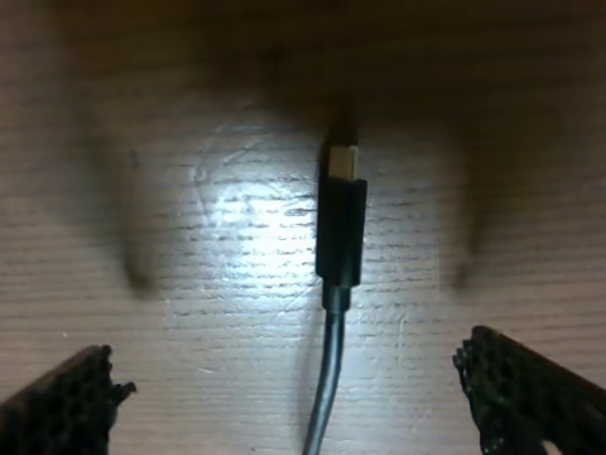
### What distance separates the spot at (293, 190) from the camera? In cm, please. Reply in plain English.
The camera sees the spot at (293, 190) at a depth of 9.3cm.

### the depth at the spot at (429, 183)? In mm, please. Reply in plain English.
The spot at (429, 183) has a depth from the camera of 93mm.

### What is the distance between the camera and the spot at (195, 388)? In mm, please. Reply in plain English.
In this image, the depth of the spot at (195, 388) is roughly 129mm.

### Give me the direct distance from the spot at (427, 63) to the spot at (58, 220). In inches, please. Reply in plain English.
The vector from the spot at (427, 63) to the spot at (58, 220) has a length of 3.5in.

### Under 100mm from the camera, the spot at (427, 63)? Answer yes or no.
Yes

